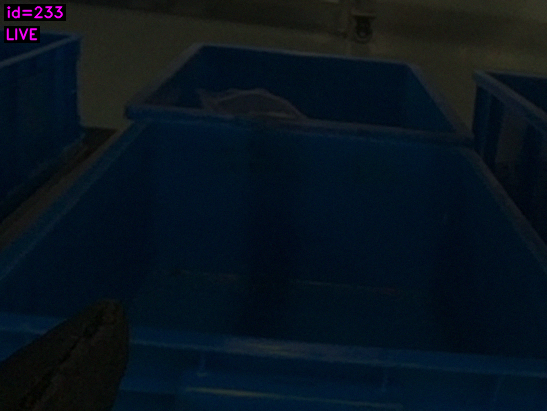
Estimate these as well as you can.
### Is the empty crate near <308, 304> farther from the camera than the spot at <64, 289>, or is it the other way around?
empty crate near <308, 304>

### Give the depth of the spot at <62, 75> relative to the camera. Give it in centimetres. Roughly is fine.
108

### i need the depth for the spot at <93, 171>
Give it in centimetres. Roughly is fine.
57

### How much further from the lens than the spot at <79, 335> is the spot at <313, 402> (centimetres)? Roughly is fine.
23

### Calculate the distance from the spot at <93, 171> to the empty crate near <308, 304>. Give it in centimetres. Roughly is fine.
27

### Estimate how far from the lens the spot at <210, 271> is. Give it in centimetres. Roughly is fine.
79

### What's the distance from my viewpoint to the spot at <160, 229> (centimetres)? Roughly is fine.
77

